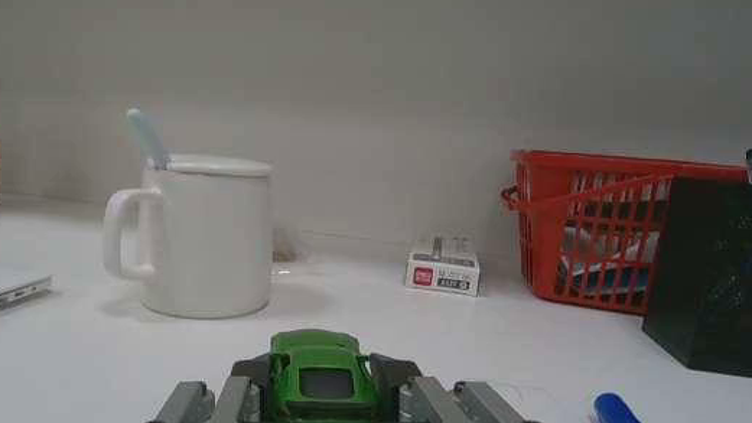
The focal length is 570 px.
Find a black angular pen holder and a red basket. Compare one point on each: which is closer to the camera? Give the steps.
Black angular pen holder: pixel (703, 318), depth ≈ 32.5 cm
Red basket: pixel (592, 210), depth ≈ 41.9 cm
Depths: 32.5 < 41.9
Closer to the camera: black angular pen holder
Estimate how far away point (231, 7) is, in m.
0.66
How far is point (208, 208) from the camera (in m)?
0.34
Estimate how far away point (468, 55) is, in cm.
58.6
